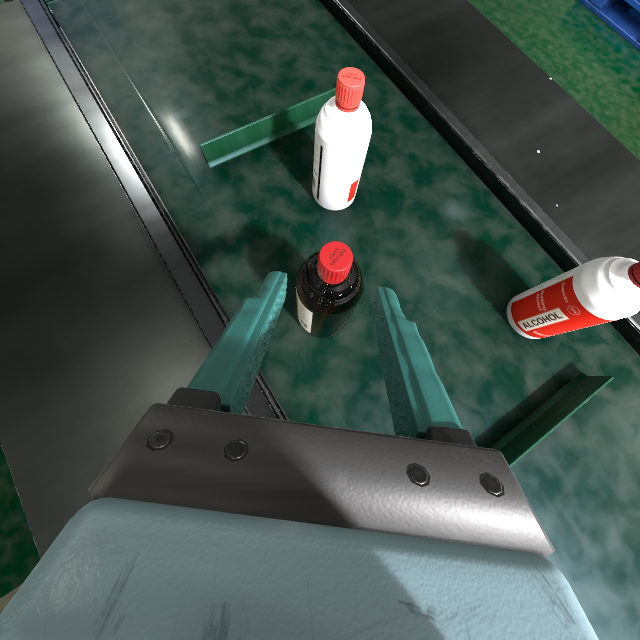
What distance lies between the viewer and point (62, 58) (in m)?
0.484

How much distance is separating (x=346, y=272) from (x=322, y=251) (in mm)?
28

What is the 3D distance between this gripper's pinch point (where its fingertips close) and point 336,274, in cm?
7.5

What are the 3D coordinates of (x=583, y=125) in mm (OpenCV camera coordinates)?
(508, -375, 531)

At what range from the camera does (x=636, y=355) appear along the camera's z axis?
1.374 ft

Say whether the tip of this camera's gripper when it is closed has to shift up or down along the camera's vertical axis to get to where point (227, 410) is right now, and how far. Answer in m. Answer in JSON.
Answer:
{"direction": "down", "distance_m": 0.043}

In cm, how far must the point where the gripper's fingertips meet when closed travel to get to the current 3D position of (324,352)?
23.3

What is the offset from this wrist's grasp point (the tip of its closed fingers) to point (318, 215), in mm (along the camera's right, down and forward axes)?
(-9, -154, 284)

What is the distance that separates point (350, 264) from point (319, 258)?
0.027 meters

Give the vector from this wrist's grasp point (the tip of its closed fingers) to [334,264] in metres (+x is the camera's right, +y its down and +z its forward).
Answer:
(0.006, -0.030, 0.067)

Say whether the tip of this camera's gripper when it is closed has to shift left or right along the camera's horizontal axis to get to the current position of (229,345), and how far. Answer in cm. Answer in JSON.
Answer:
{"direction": "left", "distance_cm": 3.8}

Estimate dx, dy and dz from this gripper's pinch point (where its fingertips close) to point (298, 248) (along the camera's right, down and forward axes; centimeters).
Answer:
(-4.0, -9.5, 26.5)

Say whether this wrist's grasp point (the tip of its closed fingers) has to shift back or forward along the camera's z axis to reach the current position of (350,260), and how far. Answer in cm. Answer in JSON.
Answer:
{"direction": "forward", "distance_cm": 6.9}

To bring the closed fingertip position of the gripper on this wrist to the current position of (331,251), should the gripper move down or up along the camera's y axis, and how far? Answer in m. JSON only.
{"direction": "up", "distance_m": 0.042}

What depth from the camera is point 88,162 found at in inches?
17.41

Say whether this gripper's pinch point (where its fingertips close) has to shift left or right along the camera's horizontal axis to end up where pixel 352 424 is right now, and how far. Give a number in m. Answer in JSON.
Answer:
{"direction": "right", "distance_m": 0.037}

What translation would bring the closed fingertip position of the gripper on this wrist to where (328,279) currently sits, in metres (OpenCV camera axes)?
(0.002, -0.020, 0.082)

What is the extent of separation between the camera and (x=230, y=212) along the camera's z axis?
44.3cm

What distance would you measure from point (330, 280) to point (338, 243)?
0.033 metres

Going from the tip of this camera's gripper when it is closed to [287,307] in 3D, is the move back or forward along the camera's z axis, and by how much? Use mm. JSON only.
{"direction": "forward", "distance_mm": 239}
